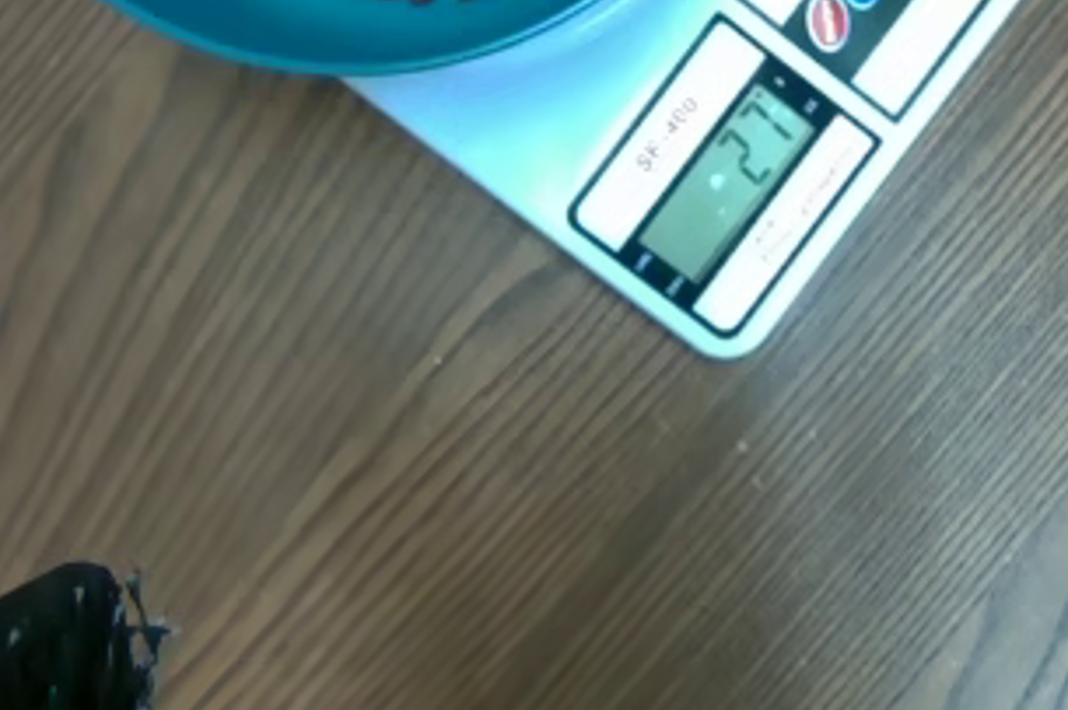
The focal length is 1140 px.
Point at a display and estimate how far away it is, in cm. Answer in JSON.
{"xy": [737, 173], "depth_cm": 30.0}
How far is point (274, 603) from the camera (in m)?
0.312
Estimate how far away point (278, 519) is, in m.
0.313
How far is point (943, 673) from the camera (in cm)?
31.3
